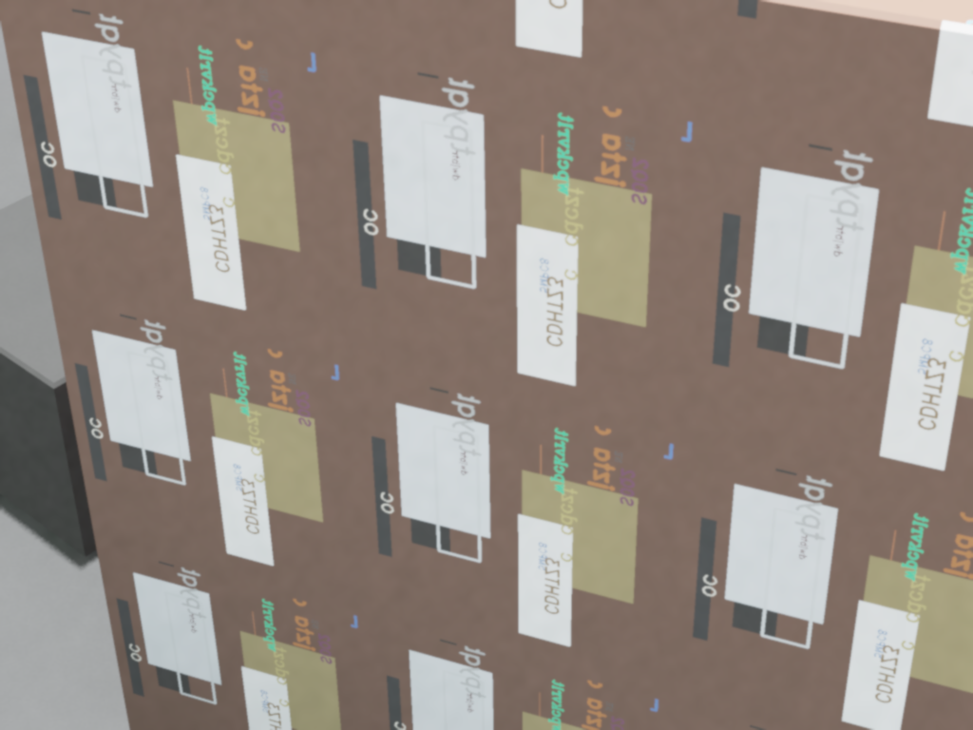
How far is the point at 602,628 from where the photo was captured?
32.3cm

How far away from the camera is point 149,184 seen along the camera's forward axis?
0.995 feet

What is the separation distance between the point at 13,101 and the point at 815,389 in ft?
1.340

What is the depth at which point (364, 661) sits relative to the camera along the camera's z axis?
1.151ft

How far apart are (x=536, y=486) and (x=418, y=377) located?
1.01 inches

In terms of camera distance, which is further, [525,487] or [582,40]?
[525,487]

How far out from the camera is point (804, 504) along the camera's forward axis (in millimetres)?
291

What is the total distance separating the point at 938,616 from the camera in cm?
29.4

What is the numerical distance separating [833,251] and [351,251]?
75 millimetres

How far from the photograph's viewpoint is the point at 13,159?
59.5 centimetres

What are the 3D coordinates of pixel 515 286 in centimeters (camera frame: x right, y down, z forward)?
(0.4, -1.2, 28.7)

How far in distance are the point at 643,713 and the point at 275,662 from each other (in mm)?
72

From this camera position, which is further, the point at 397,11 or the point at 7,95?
the point at 7,95

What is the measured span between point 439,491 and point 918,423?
82 millimetres

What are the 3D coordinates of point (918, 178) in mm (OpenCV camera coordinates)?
(56, -24, 252)

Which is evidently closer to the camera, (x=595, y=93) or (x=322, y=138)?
(x=595, y=93)

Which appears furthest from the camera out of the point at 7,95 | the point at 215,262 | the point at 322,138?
the point at 7,95

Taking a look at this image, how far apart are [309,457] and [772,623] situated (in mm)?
81

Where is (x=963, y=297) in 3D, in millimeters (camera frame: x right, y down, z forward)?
(64, -9, 260)

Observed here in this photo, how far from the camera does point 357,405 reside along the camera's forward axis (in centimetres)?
31.4

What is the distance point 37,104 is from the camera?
0.302 m

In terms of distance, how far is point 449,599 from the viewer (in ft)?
1.091

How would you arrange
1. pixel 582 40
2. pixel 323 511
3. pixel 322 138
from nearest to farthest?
pixel 582 40 → pixel 322 138 → pixel 323 511
